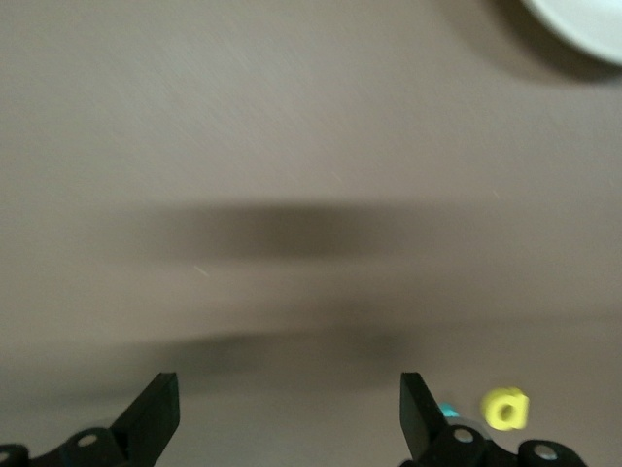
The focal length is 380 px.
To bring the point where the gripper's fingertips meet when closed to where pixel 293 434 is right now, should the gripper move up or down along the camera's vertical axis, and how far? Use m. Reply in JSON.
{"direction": "down", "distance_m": 0.056}

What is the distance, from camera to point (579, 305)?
229 millimetres

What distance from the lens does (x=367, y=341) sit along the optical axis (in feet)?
0.72

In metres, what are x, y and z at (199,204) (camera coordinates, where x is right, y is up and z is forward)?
(-0.058, 0.017, 0.192)

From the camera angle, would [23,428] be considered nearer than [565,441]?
Yes

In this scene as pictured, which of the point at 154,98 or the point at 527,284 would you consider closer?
the point at 154,98

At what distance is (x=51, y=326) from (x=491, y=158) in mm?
251

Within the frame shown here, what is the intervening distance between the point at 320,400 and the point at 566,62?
0.23 m

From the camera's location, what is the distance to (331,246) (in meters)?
0.20

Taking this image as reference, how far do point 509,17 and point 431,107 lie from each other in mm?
59

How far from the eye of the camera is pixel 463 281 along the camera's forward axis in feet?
0.71

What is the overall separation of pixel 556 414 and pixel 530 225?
0.13m

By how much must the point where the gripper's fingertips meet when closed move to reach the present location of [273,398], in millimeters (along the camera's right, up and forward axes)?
(-13, -31, 55)

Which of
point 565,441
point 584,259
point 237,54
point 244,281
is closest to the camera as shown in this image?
point 237,54

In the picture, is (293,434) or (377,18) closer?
(377,18)

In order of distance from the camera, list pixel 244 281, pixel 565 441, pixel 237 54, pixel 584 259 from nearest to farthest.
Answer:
1. pixel 237 54
2. pixel 244 281
3. pixel 584 259
4. pixel 565 441

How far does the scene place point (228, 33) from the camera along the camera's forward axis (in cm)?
17.7

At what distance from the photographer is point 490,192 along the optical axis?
20.8 cm

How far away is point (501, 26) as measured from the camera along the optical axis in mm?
190

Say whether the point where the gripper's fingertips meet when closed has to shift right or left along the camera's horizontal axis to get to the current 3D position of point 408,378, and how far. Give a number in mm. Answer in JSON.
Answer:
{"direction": "right", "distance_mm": 46}

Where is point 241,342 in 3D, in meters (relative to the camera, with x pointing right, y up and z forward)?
(-0.040, -0.059, 0.210)

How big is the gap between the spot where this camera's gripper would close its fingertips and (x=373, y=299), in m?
0.07

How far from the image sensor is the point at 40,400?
20.4cm

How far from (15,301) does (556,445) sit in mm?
237

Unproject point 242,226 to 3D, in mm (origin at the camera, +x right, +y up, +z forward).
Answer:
(-37, 6, 197)

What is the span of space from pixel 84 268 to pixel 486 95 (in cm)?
22.7

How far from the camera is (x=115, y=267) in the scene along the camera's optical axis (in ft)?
0.64
